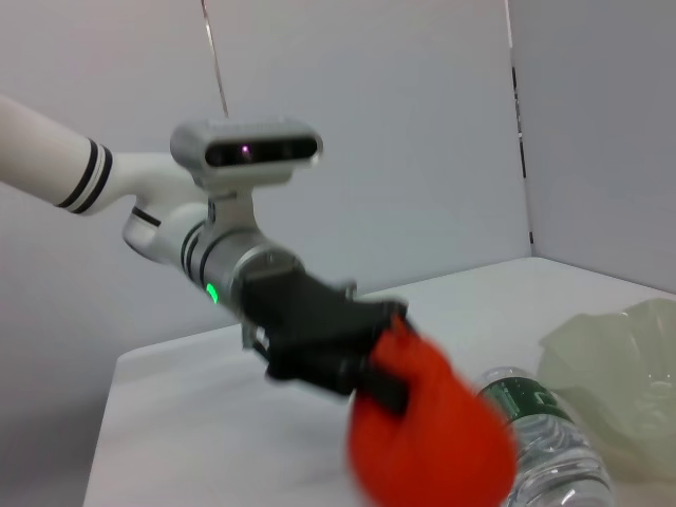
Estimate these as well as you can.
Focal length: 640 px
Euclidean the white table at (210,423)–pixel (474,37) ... 25.4 inches
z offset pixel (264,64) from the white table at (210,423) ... 10.5 inches
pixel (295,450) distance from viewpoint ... 19.7 inches
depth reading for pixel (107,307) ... 32.9 inches
